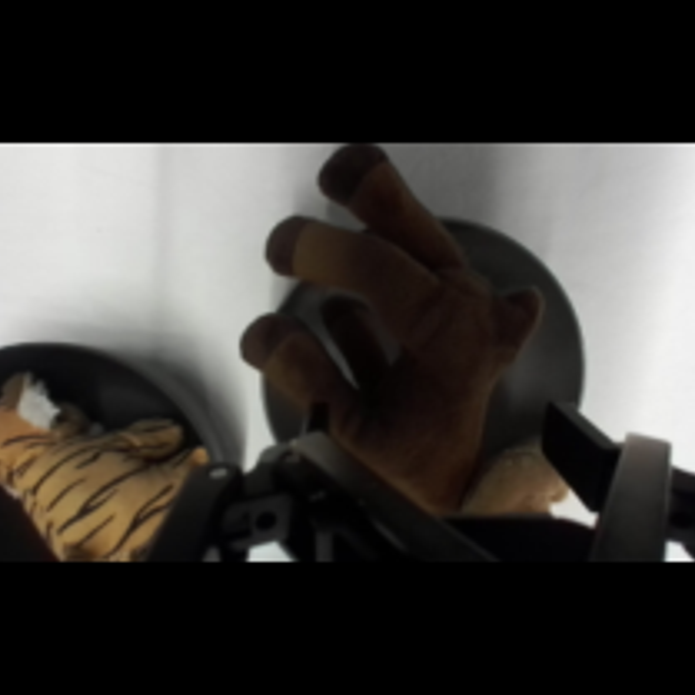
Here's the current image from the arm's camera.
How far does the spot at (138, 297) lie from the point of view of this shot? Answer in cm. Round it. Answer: 27
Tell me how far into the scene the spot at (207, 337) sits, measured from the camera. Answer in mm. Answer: 273
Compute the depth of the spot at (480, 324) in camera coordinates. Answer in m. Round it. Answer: 0.15
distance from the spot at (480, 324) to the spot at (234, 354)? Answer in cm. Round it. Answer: 18
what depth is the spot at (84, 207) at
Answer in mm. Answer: 260
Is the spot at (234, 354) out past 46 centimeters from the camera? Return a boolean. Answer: False
